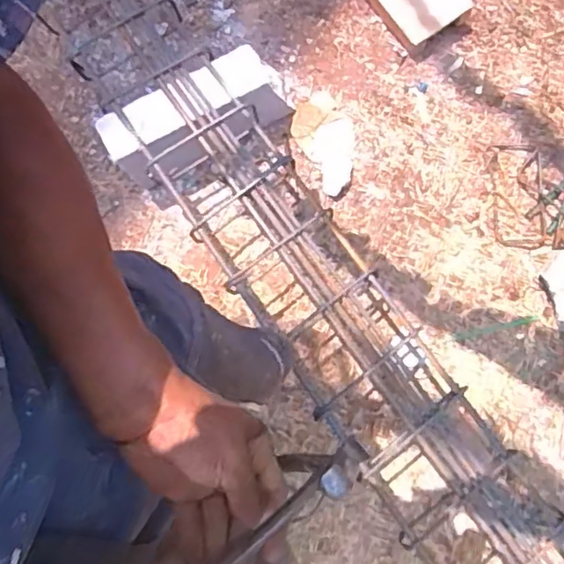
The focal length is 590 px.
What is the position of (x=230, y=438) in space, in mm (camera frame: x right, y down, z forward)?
(-29, 97, 409)

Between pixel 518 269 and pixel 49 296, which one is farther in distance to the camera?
pixel 518 269

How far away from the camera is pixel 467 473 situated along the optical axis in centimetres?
99.0

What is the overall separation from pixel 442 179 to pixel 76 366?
1052mm

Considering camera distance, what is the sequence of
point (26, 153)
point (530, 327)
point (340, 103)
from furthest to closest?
point (340, 103) > point (530, 327) > point (26, 153)

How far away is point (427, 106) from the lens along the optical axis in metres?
1.31

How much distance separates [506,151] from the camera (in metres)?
1.27

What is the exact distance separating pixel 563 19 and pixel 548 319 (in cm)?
73.9

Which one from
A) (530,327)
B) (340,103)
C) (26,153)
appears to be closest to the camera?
(26,153)

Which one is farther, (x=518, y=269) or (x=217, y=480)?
(x=518, y=269)

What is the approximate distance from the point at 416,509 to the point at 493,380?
28.4 cm

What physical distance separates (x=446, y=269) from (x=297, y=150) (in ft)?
1.39

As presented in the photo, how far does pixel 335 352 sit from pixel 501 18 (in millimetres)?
895

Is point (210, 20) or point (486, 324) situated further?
point (210, 20)

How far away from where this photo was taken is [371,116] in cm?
131.9

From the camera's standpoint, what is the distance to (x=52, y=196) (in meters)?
0.38

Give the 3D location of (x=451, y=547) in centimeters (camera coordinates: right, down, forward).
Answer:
(33.0, 49.8, 117.9)

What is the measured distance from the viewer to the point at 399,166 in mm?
1299

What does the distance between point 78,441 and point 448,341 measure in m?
0.94

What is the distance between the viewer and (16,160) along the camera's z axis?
370 millimetres

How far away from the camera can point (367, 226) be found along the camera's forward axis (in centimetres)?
128.7

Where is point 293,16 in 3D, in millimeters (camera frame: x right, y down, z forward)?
(24, -637, 1352)

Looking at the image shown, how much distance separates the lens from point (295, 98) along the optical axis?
1.33 metres
